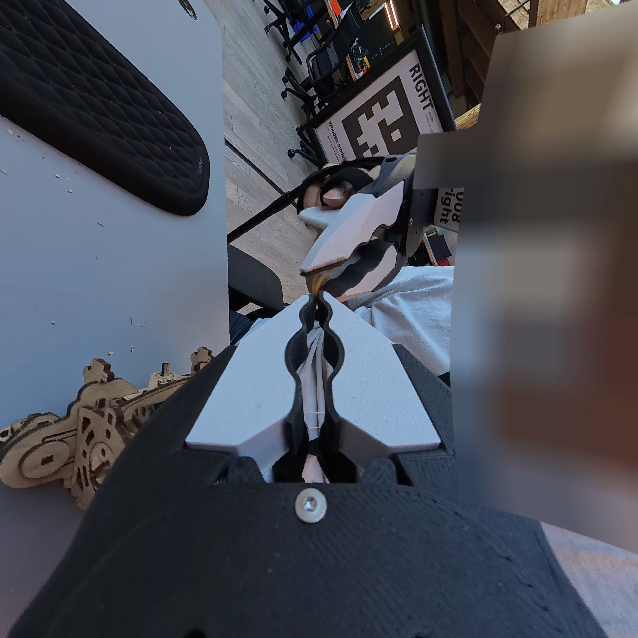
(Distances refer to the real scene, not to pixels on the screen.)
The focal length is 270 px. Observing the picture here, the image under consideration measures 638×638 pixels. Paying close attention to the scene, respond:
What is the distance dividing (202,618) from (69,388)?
0.16 m

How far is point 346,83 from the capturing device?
3.22 meters

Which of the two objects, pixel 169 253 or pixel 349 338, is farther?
pixel 169 253

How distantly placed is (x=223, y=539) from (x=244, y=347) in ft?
0.19

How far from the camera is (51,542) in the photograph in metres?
0.12

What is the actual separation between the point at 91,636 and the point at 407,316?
1.131 ft

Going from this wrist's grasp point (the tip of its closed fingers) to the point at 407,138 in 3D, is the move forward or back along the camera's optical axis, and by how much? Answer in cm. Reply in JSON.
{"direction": "forward", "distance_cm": 46.8}

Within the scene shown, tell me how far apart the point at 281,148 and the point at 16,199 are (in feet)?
8.94

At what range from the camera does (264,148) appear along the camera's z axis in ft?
7.00

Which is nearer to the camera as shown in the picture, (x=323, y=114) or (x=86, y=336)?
(x=86, y=336)

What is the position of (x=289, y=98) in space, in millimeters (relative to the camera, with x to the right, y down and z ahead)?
(-339, -2540, 3083)

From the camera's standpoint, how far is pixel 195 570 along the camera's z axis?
0.04m

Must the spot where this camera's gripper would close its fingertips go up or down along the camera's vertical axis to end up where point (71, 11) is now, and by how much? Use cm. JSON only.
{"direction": "up", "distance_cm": 21.8}

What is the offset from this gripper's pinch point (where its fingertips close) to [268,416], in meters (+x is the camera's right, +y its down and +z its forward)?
(-0.013, 0.040, -0.082)

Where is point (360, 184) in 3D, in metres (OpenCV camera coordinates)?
(0.029, -0.095, 0.190)

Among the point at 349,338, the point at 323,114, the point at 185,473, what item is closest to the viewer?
the point at 185,473

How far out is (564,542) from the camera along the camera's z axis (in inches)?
8.31

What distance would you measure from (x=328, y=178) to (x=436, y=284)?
0.793ft

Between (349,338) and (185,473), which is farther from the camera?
(349,338)

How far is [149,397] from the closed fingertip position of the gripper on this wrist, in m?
0.10

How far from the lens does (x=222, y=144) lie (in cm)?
34.5

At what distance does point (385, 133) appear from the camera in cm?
63.7

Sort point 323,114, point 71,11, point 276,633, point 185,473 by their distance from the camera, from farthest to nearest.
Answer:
point 323,114
point 71,11
point 185,473
point 276,633

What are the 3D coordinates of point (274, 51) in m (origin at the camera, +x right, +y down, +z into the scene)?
(-0.537, -3.241, 3.237)

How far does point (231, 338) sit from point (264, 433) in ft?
1.14

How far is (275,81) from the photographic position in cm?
286.9

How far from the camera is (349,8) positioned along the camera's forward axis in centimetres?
254.8
